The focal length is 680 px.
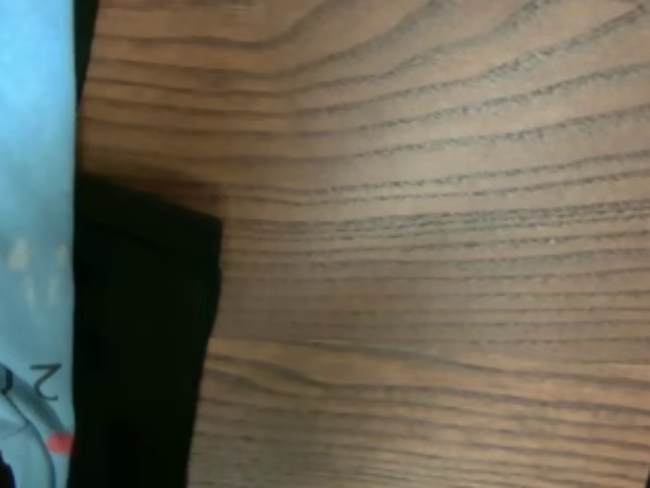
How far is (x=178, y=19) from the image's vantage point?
0.711ft

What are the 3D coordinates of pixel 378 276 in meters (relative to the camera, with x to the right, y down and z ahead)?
(0.018, 0.011, 0.226)

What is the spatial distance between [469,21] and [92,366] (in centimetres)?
16.6

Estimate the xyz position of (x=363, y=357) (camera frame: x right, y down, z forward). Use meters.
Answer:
(0.013, 0.038, 0.229)

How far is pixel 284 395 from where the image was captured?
9.08 inches

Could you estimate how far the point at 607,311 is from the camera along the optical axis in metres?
0.228

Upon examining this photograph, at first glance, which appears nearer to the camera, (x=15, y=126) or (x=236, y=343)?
(x=15, y=126)

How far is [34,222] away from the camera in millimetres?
209

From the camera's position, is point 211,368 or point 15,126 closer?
point 15,126

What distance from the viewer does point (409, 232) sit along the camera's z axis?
0.225m

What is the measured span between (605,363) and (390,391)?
0.241 ft

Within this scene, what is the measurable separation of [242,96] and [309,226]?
47 mm

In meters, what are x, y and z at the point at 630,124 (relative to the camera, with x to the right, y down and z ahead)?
(0.100, -0.039, 0.221)

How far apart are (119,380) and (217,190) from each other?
0.070m

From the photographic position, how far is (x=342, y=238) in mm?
225

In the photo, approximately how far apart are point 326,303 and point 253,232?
34mm

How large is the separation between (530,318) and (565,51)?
0.291 feet

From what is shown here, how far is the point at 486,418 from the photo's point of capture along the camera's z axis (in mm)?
232

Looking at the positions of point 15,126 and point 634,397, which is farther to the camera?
point 634,397

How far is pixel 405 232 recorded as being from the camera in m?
0.225

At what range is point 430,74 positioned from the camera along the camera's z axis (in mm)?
219
